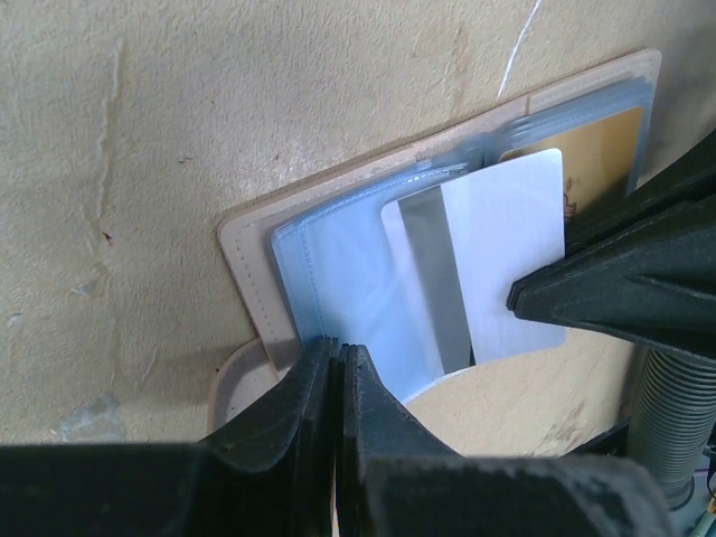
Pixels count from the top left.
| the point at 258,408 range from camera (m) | 0.089 |
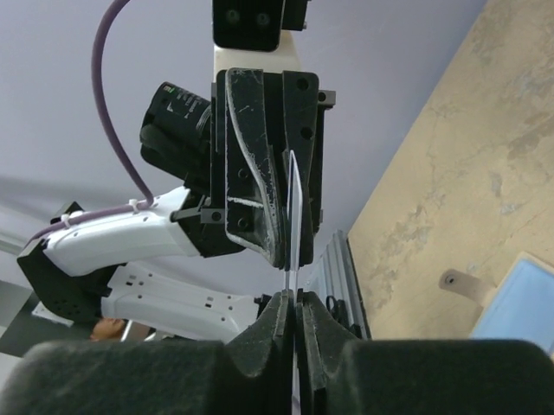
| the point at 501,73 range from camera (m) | 0.444 |
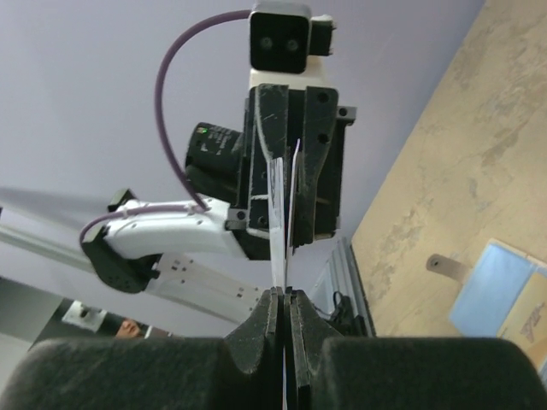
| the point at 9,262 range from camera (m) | 1.123 |
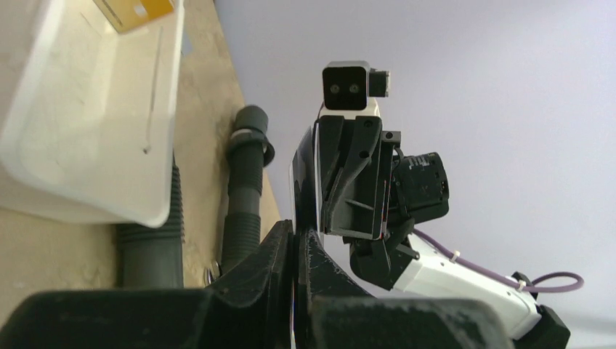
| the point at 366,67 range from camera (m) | 0.282 |
